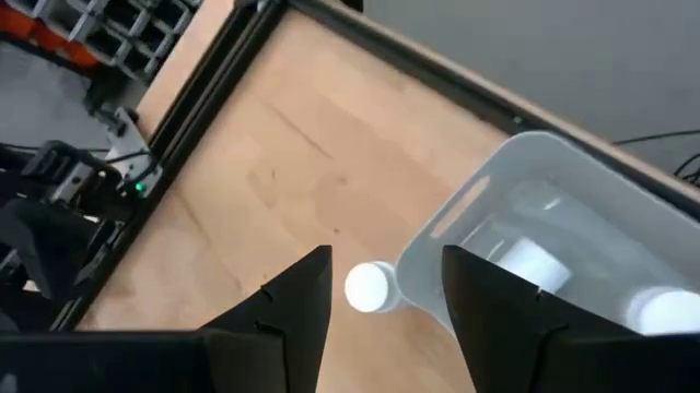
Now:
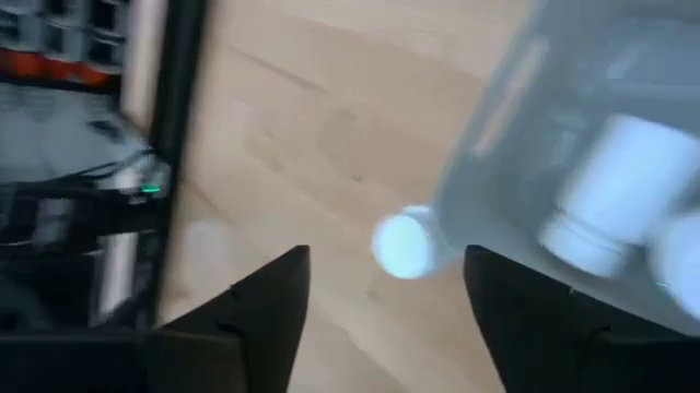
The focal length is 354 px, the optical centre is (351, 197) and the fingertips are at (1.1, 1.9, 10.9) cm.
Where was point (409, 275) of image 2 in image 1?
[370, 310]
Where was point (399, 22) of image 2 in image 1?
[399, 128]
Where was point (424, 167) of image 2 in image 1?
[392, 236]
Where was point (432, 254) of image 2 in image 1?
[389, 298]
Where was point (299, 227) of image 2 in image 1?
[271, 258]
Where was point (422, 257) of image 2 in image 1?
[381, 298]
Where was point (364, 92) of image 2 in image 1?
[360, 167]
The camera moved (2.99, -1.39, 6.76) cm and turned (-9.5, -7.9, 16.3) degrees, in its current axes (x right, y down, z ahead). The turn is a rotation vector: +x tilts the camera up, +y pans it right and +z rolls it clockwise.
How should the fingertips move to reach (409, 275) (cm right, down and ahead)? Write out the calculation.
Match in image 1: (370, 310)
Lens distortion: small
Without the rotation = (370, 310) rotated by (9.5, 7.9, -16.3) degrees = (440, 234)
Shift in y = 234 - 275 = -41 px
Pixels from centre = 234 - 197 = 37 px
Depth = (focal length * move down - pixels from centre * move ahead) / shift = (354 * (-1.39) - 37 * 6.76) / (-41) = (-492.06 - 250.12) / (-41) = -742.18 / (-41) = 18.1 cm
Right of the camera = (x - centre x) * depth / focal length = (409 - 351) * 18.1 / 354 = 3.0 cm
Down from the camera = (y - centre y) * depth / focal length = (275 - 197) * 18.1 / 354 = 4.0 cm
Offset = (right, down, depth) - fingertips = (3.0, 4.0, 18.1) - (1.1, 1.9, 10.9) = (1.9, 2.1, 7.2) cm
Between the fingers? no
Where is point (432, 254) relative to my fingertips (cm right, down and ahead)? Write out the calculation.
Match in image 1: (389, 298)
Lens distortion: small
Without the rotation = (389, 298) rotated by (9.5, 7.9, -16.3) degrees = (456, 218)
Shift in y = 218 - 254 = -36 px
Pixels from centre = 218 - 197 = 21 px
Depth = (focal length * move down - pixels from centre * move ahead) / shift = (354 * (-1.39) - 21 * 6.76) / (-36) = (-492.06 - 141.96) / (-36) = -634.02 / (-36) = 17.6 cm
Right of the camera = (x - centre x) * depth / focal length = (432 - 351) * 17.6 / 354 = 4.0 cm
Down from the camera = (y - centre y) * depth / focal length = (254 - 197) * 17.6 / 354 = 2.8 cm
Offset = (right, down, depth) - fingertips = (4.0, 2.8, 17.6) - (1.1, 1.9, 10.9) = (2.9, 0.9, 6.7) cm
Between the fingers? no
